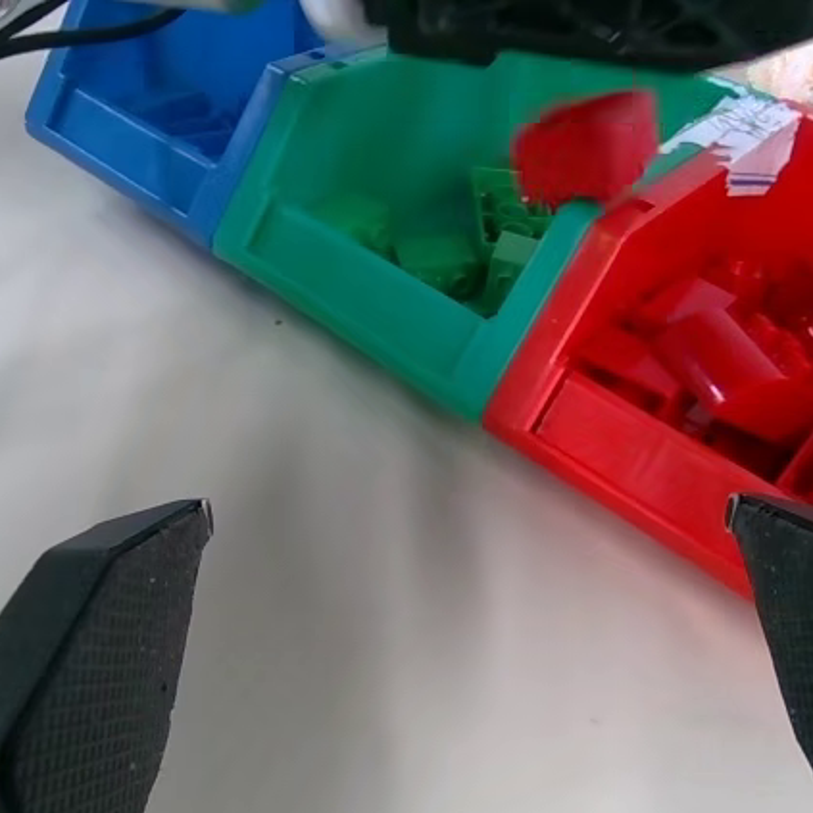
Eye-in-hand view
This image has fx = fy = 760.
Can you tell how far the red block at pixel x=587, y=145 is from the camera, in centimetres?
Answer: about 20.4 centimetres
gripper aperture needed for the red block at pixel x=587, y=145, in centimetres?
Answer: about 2.7 centimetres
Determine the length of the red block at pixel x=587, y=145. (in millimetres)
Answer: about 40 millimetres
